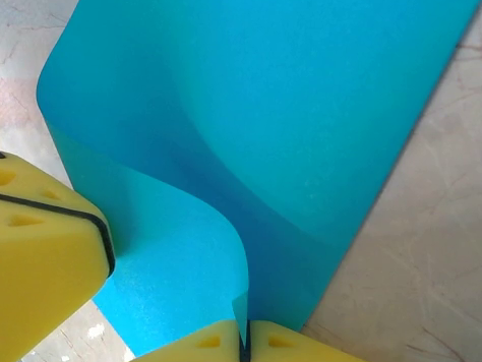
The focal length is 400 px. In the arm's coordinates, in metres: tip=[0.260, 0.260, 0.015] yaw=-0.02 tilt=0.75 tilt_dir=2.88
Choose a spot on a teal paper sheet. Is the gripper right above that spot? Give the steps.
Teal paper sheet: at (234, 94)
Where the gripper would land: (261, 330)
Offset right in the picture ≈ -0.005 m
Offset up in the picture ≈ 0.056 m
Picture right, in the arm's axes = (cos(yaw), sin(yaw)) = (cos(-0.02), sin(-0.02)) = (1.000, -0.020)
Picture up, in the arm's axes = (-sin(yaw), cos(yaw)) = (0.020, 1.000)
Move = offset right × picture right + offset up × picture up = -0.005 × (1.000, -0.020) + 0.056 × (0.020, 1.000) = (-0.004, 0.056) m
Target = tip + move = (0.260, 0.260) + (-0.004, 0.056) = (0.256, 0.316) m
Length of the move = √((-0.004)² + 0.056²) = 0.056 m
Lined up (within 0.02 m)? 0.056 ≥ 0.02, so no
